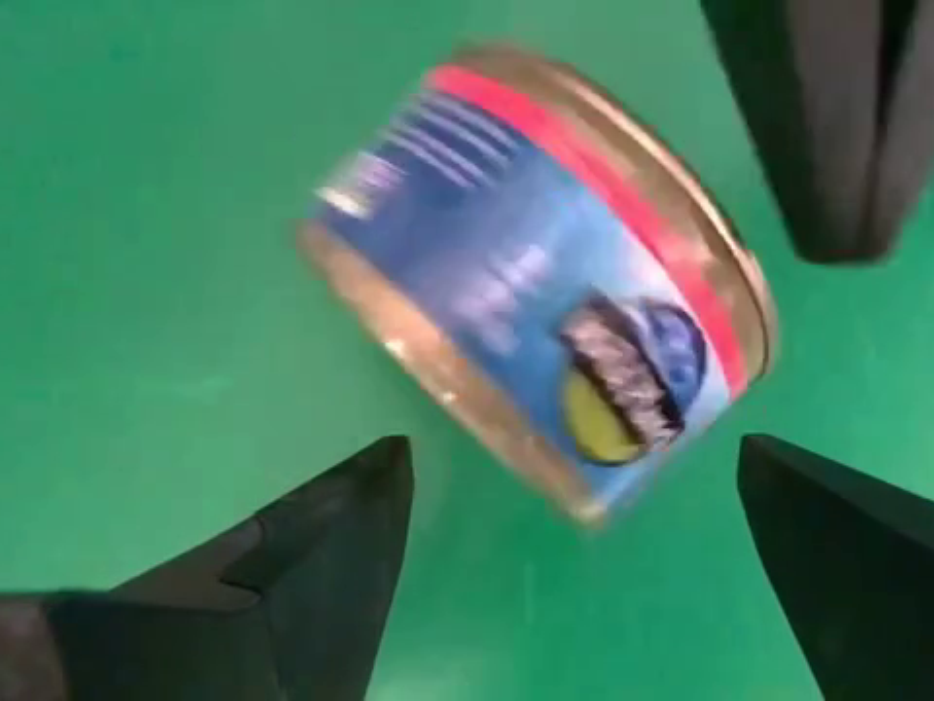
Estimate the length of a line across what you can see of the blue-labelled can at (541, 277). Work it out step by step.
Actual size ≈ 4.4 cm
Endpoints: (427, 392), (669, 150)
Size in the image = √((669 - 427)² + (392 - 150)²) = 342 px
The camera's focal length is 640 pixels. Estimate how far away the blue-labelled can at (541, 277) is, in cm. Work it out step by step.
Distance = focal length · actual size / size in the image = 640 · 4.4 / 342 = 8.2 cm
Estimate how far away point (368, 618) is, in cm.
8.5
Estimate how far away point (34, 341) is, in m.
0.153
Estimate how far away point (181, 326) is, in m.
0.156
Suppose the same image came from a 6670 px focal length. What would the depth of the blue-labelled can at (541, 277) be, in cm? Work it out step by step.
Distance = focal length · actual size / size in the image = 6670 · 4.4 / 342 = 85.8 cm
